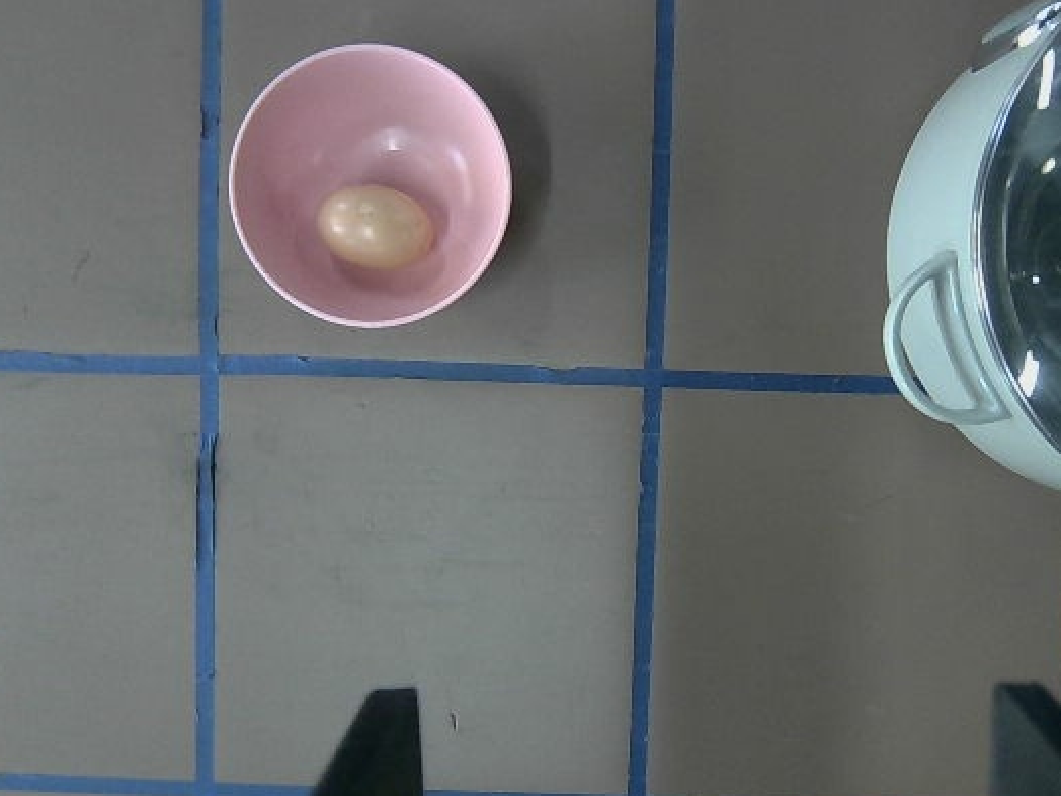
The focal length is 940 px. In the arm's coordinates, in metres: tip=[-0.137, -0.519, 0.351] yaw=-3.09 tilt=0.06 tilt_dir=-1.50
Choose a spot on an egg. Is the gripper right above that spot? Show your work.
Egg: at (375, 227)
Going straight down, the gripper lands at: (651, 448)
Offset right in the picture ≈ -0.140 m
Offset up in the picture ≈ 0.118 m
Picture right, in the arm's axes = (cos(yaw), sin(yaw)) = (cos(-3.09), sin(-3.09)) = (-0.999, -0.052)
Picture up, in the arm's axes = (-sin(yaw), cos(yaw)) = (0.052, -0.999)
Move = offset right × picture right + offset up × picture up = -0.140 × (-0.999, -0.052) + 0.118 × (0.052, -0.999) = (0.146, -0.111) m
New position = tip + move = (-0.137, -0.519) + (0.146, -0.111) = (0.009, -0.630) m
Length of the move = √(0.146² + (-0.111)²) = 0.183 m
Lined up (within 0.02 m)? 0.183 ≥ 0.02, so no
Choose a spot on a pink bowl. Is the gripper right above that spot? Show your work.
Pink bowl: at (359, 114)
Going straight down, the gripper lands at: (651, 448)
Offset right in the picture ≈ -0.148 m
Offset up in the picture ≈ 0.177 m
Picture right, in the arm's axes = (cos(yaw), sin(yaw)) = (cos(-3.09), sin(-3.09)) = (-0.999, -0.052)
Picture up, in the arm's axes = (-sin(yaw), cos(yaw)) = (0.052, -0.999)
Move = offset right × picture right + offset up × picture up = -0.148 × (-0.999, -0.052) + 0.177 × (0.052, -0.999) = (0.157, -0.169) m
New position = tip + move = (-0.137, -0.519) + (0.157, -0.169) = (0.020, -0.688) m
Length of the move = √(0.157² + (-0.169)²) = 0.231 m
Lined up (within 0.02 m)? 0.231 ≥ 0.02, so no
